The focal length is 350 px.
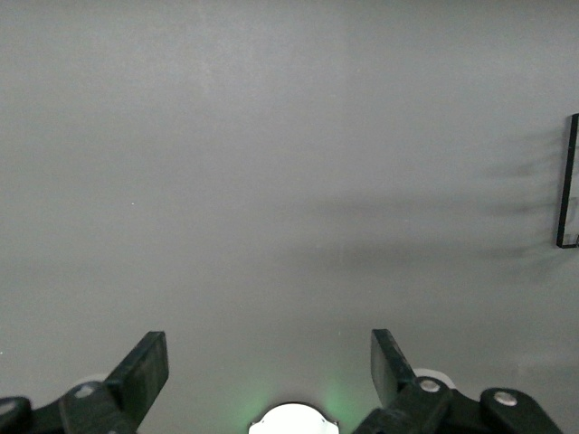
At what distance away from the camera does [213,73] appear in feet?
1.75

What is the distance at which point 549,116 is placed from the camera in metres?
0.55

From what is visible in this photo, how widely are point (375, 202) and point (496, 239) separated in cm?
22.4

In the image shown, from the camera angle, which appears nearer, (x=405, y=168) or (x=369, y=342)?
(x=405, y=168)

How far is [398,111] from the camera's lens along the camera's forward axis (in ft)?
1.79

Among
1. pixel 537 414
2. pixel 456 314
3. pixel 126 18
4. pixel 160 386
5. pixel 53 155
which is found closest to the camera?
pixel 537 414

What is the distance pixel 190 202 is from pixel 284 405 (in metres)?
0.46

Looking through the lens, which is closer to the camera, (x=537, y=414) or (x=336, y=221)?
(x=537, y=414)

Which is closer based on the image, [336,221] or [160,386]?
[160,386]

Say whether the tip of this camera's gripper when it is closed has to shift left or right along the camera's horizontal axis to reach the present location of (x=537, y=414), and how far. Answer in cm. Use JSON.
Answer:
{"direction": "right", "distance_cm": 7.4}

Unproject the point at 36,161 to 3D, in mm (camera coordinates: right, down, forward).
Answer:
(-424, -99, 576)

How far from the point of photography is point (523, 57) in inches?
20.57

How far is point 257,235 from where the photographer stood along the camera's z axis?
2.000 feet

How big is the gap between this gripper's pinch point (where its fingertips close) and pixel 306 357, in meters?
0.56

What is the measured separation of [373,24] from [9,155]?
0.62m

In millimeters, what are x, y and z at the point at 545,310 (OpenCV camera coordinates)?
(471, 167, 647)

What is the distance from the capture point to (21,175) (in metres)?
0.58

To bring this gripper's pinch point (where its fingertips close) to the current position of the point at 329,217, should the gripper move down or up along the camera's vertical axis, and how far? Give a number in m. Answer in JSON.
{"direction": "up", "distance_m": 0.068}

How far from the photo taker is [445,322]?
0.66m

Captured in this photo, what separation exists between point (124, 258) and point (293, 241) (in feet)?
1.00

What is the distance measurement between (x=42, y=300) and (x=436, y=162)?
0.75 meters

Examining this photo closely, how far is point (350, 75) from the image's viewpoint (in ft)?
1.75

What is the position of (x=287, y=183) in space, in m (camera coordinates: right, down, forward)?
(-0.008, -0.063, 0.582)

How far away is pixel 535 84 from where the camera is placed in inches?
20.99

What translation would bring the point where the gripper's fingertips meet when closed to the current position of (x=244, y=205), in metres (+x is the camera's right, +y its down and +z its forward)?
(-0.070, -0.088, 0.430)

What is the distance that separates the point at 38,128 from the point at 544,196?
2.757 ft

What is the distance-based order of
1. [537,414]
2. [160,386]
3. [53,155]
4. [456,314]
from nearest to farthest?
[537,414] → [160,386] → [53,155] → [456,314]
